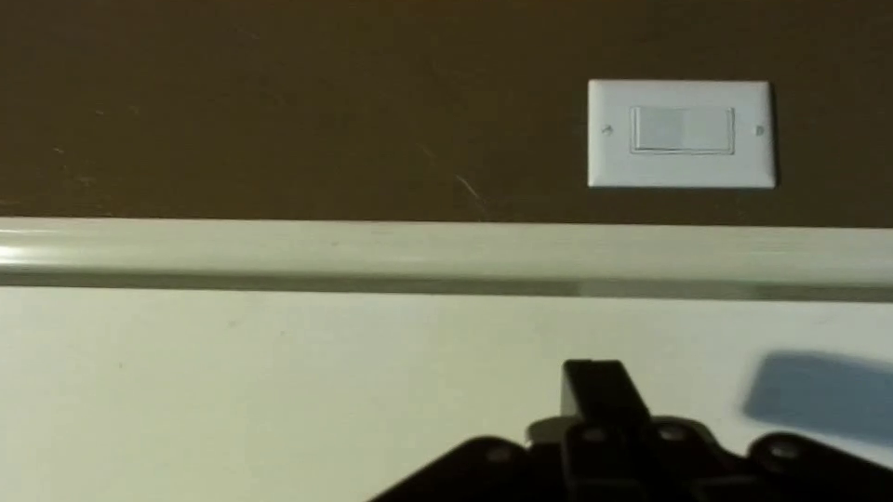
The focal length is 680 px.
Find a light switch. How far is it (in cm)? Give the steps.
Location: (683, 133)
Endpoints: (588, 133), (773, 134)
Size in the image = √((773 − 588)² + (134 − 133)²) = 185 px
Real size ≈ 12.4 cm
Distance from the camera = focal length × real size / size in the image = 680 × 12.4 / 185 = 45.6 cm
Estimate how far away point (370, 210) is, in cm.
45.2
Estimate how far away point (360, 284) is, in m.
0.436
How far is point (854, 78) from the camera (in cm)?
46.4
